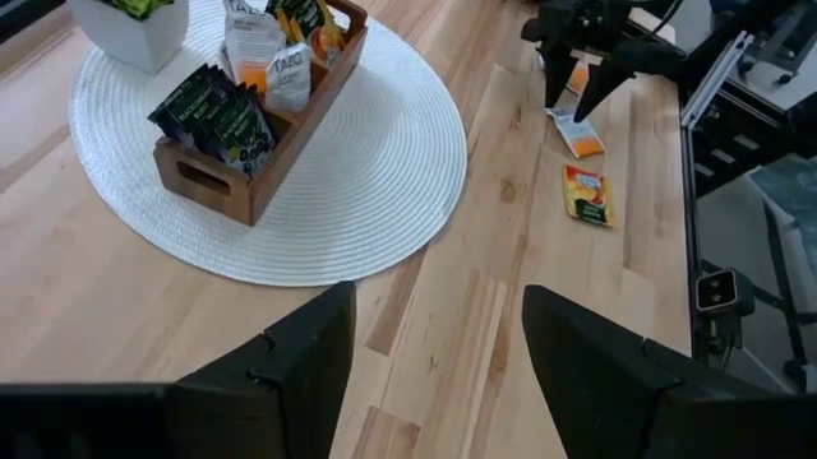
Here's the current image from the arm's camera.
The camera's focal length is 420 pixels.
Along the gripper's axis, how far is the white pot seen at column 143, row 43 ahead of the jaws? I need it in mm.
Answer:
280 mm.
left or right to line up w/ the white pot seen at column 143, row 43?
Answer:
Left.
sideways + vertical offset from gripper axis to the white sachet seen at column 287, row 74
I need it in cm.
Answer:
11.7 cm to the left, 6.3 cm up.
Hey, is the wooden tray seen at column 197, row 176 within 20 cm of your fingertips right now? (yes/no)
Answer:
No.
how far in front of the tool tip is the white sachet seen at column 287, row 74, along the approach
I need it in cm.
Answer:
28.1 cm.
